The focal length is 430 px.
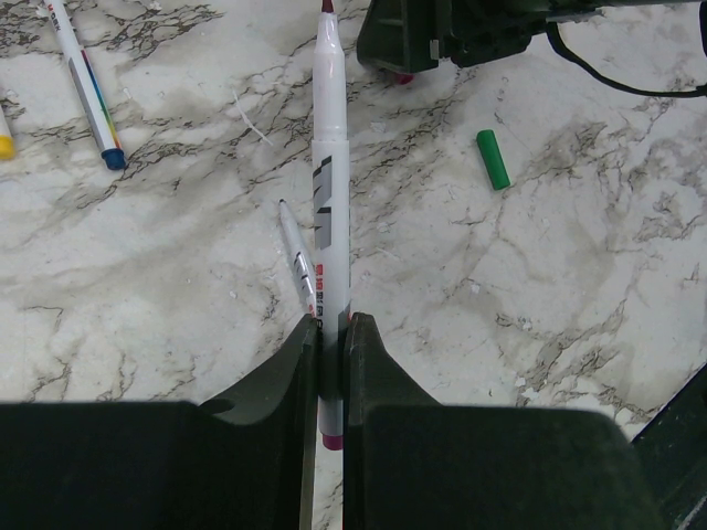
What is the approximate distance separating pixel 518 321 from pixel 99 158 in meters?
0.267

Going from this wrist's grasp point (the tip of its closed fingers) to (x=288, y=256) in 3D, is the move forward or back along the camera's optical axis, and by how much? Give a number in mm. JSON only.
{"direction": "forward", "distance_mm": 96}

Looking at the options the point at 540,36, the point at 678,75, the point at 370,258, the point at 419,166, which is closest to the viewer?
the point at 370,258

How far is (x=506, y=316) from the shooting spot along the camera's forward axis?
0.941ft

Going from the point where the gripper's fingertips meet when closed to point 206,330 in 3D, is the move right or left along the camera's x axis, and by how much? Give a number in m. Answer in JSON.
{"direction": "left", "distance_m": 0.071}

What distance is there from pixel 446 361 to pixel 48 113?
25.7cm

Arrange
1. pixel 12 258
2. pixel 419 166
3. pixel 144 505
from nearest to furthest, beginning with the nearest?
pixel 144 505 → pixel 12 258 → pixel 419 166

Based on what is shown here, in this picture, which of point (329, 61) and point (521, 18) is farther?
point (521, 18)

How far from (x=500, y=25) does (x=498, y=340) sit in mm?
181

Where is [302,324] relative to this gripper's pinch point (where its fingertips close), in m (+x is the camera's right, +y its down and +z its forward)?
(-0.009, -0.002, -0.018)

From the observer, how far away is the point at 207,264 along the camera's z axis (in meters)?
0.230

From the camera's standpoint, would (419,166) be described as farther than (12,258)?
Yes

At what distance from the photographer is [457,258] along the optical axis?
28.3cm

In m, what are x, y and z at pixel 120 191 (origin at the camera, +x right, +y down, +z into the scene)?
(-0.122, -0.041, 0.222)

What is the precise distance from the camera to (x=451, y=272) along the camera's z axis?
0.279 meters

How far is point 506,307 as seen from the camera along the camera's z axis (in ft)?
0.946

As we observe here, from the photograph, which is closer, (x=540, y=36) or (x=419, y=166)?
(x=419, y=166)

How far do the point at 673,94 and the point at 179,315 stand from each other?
45.6 cm

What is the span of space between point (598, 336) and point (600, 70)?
9.06 inches

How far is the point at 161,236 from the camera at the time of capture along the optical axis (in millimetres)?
225

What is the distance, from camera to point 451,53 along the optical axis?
0.210 m

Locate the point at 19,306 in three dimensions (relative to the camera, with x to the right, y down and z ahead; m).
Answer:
(-0.157, 0.016, 0.198)

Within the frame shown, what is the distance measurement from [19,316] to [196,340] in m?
0.078

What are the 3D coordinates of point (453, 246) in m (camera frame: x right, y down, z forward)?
(0.063, -0.016, 0.284)

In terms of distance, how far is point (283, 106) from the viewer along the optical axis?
10.33 inches

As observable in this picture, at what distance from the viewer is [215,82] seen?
25.1cm

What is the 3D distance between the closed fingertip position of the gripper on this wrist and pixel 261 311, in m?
0.097
